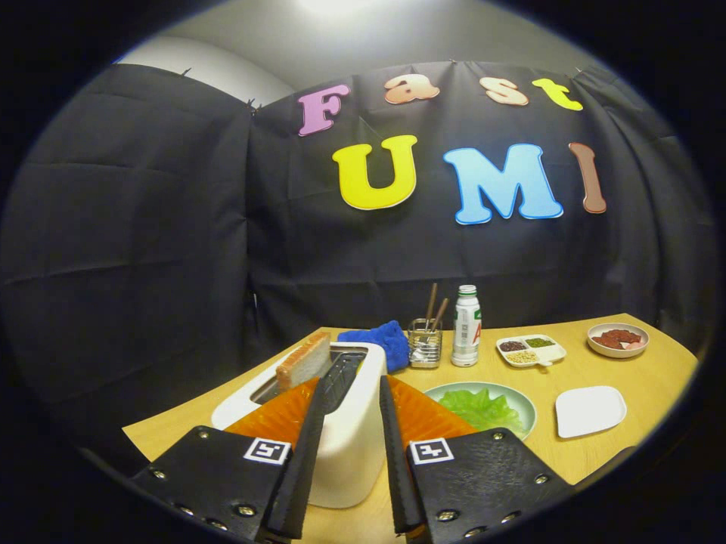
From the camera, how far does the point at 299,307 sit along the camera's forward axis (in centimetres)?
93.0

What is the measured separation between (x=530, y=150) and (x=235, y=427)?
966 millimetres

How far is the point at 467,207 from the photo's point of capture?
0.70 meters

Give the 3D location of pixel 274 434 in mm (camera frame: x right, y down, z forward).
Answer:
(-36, 75, 75)

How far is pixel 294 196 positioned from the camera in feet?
2.95

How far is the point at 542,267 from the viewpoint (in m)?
0.63

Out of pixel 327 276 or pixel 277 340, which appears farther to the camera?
pixel 277 340

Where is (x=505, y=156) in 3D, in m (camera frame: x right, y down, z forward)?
(0.465, -0.437, 0.627)

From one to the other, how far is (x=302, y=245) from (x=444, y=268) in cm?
51.1

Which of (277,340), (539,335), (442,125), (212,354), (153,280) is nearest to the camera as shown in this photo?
(539,335)

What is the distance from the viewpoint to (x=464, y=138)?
677 mm

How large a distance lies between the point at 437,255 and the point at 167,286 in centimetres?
89.5

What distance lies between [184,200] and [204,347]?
627 mm

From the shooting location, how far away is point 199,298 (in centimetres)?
75.1

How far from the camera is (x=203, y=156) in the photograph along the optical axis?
2.476ft

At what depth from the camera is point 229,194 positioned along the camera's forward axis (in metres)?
0.89

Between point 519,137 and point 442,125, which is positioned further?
point 442,125

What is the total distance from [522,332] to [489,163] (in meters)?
0.62

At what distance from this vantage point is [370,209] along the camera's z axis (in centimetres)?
80.9

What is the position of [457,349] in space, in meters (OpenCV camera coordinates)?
(0.206, 0.192, 0.489)

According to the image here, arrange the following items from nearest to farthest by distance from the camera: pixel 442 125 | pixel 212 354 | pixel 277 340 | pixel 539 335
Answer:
pixel 539 335 < pixel 442 125 < pixel 212 354 < pixel 277 340

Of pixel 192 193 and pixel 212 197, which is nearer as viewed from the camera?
pixel 192 193

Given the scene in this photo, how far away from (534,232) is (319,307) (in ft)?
2.62
